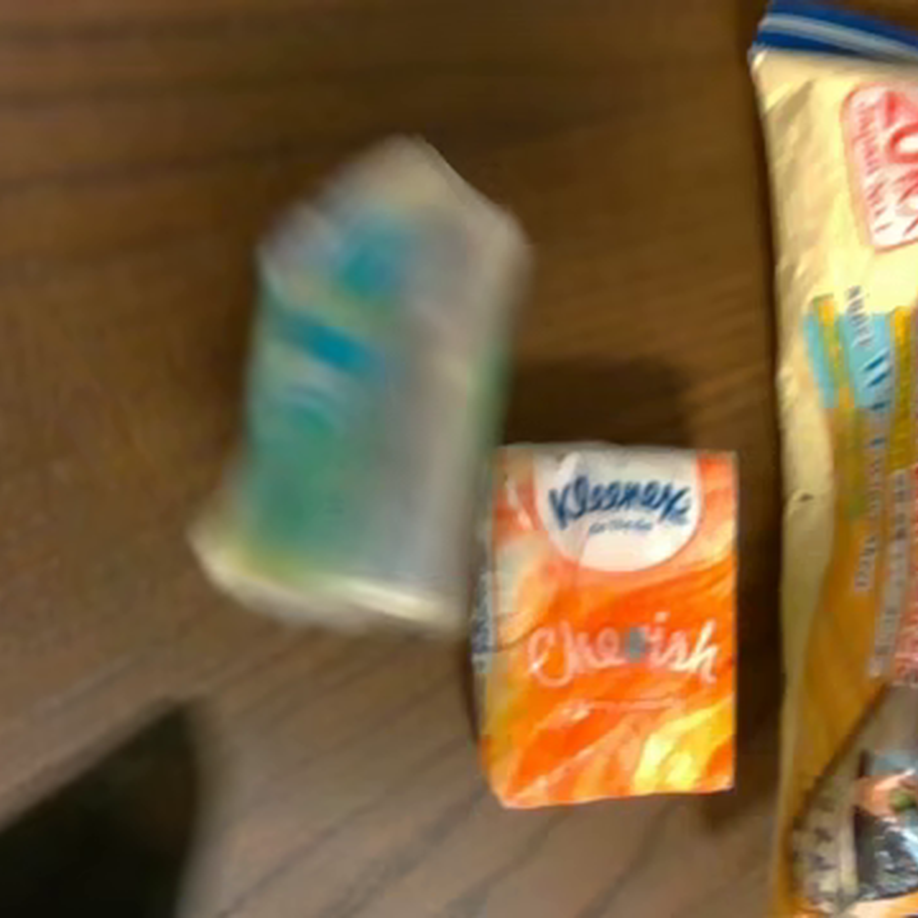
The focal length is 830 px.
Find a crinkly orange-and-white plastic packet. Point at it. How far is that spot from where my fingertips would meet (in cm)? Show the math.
Where the fingertips would meet: pixel (539, 759), depth ~ 9.5 cm
Crinkly orange-and-white plastic packet: pixel (608, 585), depth ~ 16.9 cm
Forward = object depth - fingertip depth = 16.9 - 9.5 = 7.4 cm
Right of the fingertips ~ 1.4 cm
Down from the fingertips ~ -0.8 cm
Distance = sqrt(forward**2 + right**2 + down**2) = sqrt(7.4**2 + 1.4**2 + (-0.8)**2) = 7.6 cm
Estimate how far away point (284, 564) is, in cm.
15.4
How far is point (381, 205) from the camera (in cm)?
16.0
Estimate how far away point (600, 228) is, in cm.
20.0
